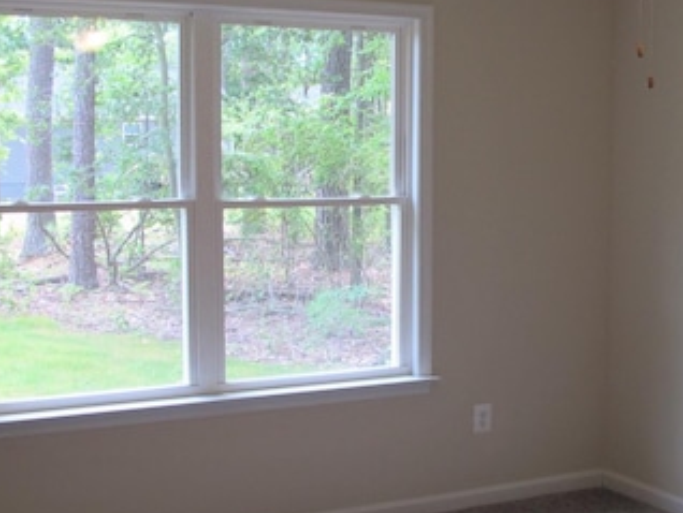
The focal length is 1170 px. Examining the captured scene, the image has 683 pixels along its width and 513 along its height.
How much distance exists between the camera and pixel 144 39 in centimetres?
417

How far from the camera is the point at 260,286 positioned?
4.43 m

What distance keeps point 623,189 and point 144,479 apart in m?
2.26

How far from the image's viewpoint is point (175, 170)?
14.0 ft

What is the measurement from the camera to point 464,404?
187 inches

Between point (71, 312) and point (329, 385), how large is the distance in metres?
1.00

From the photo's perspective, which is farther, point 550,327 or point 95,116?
point 550,327

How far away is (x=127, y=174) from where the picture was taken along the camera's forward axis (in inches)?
165

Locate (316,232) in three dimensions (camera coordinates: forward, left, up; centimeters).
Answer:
(451, 9, 9)

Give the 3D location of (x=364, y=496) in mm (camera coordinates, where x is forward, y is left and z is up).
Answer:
(4585, -90, -944)

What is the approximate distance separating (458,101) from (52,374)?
183 centimetres

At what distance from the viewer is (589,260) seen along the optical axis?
4921mm

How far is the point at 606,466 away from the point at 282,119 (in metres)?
2.08

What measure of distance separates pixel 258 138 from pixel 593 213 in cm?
150

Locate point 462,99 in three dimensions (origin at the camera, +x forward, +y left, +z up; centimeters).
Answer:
(461, -48, 62)

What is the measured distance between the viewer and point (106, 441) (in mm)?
4164

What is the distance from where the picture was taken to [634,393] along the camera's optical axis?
4856 mm

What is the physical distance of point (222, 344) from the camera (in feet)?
14.3

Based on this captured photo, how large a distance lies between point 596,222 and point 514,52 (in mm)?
814
